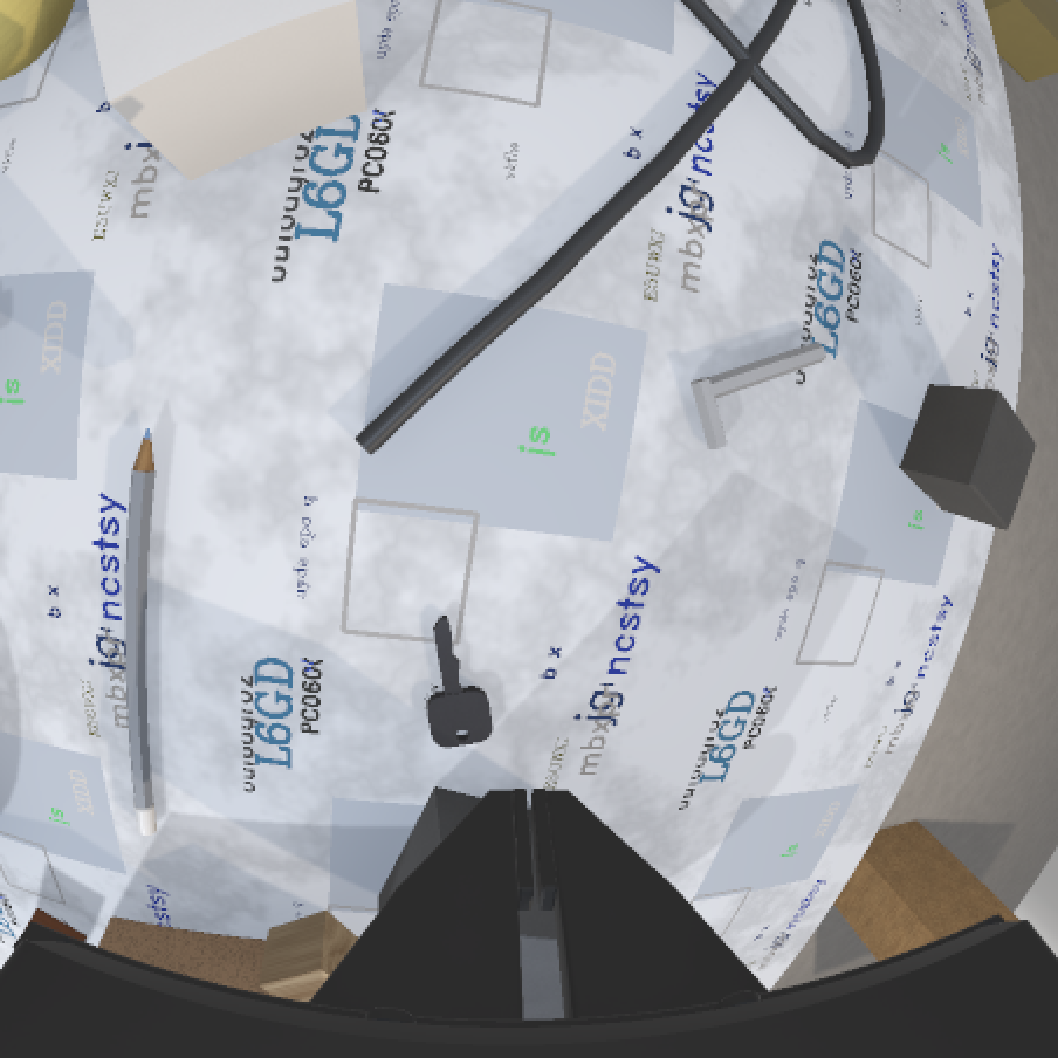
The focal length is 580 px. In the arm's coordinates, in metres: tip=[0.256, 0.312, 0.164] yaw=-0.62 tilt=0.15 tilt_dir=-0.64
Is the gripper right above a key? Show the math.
Key: pixel (455, 698)
Where the gripper would land: (482, 655)
Offset right in the picture ≈ -0.008 m
Offset up in the picture ≈ -0.012 m
Picture right, in the arm's axes = (cos(yaw), sin(yaw)) = (cos(-0.62), sin(-0.62)) = (0.814, -0.581)
Picture up, in the arm's axes = (-sin(yaw), cos(yaw)) = (0.581, 0.814)
Move = offset right × picture right + offset up × picture up = -0.008 × (0.814, -0.581) + (-0.012) × (0.581, 0.814) = (-0.013, -0.005) m
Target = tip + move = (0.256, 0.312) + (-0.013, -0.005) = (0.243, 0.307) m
Distance to move = √((-0.013)² + (-0.005)²) = 0.014 m
Lined up (within 0.02 m)? 0.014 < 0.02, so yes
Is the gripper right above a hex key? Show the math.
Hex key: pixel (745, 380)
Where the gripper would land: (482, 655)
Offset right in the picture ≈ 0.072 m
Offset up in the picture ≈ 0.081 m
Picture right, in the arm's axes = (cos(yaw), sin(yaw)) = (cos(-0.62), sin(-0.62)) = (0.814, -0.581)
Picture up, in the arm's axes = (-sin(yaw), cos(yaw)) = (0.581, 0.814)
Move = offset right × picture right + offset up × picture up = 0.072 × (0.814, -0.581) + 0.081 × (0.581, 0.814) = (0.106, 0.024) m
Target = tip + move = (0.256, 0.312) + (0.106, 0.024) = (0.362, 0.336) m
Distance to move = √(0.106² + 0.024²) = 0.109 m
Lined up (within 0.02 m)? 0.109 ≥ 0.02, so no
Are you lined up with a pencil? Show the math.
Pencil: pixel (139, 633)
Where the gripper would land: (482, 655)
Offset right in the picture ≈ -0.098 m
Offset up in the picture ≈ 0.010 m
Picture right, in the arm's axes = (cos(yaw), sin(yaw)) = (cos(-0.62), sin(-0.62)) = (0.814, -0.581)
Picture up, in the arm's axes = (-sin(yaw), cos(yaw)) = (0.581, 0.814)
Move = offset right × picture right + offset up × picture up = -0.098 × (0.814, -0.581) + 0.010 × (0.581, 0.814) = (-0.074, 0.065) m
Target = tip + move = (0.256, 0.312) + (-0.074, 0.065) = (0.182, 0.377) m
Distance to move = √((-0.074)² + 0.065²) = 0.098 m
Lined up (within 0.02 m)? 0.098 ≥ 0.02, so no
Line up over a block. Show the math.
Block: pixel (303, 956)
Where the gripper would land: (482, 655)
Offset right in the picture ≈ -0.063 m
Offset up in the picture ≈ -0.113 m
Picture right, in the arm's axes = (cos(yaw), sin(yaw)) = (cos(-0.62), sin(-0.62)) = (0.814, -0.581)
Picture up, in the arm's axes = (-sin(yaw), cos(yaw)) = (0.581, 0.814)
Move = offset right × picture right + offset up × picture up = -0.063 × (0.814, -0.581) + (-0.113) × (0.581, 0.814) = (-0.117, -0.055) m
Target = tip + move = (0.256, 0.312) + (-0.117, -0.055) = (0.139, 0.257) m
Distance to move = √((-0.117)² + (-0.055)²) = 0.129 m
Lined up to begin with (within 0.02 m)? 0.129 ≥ 0.02, so no
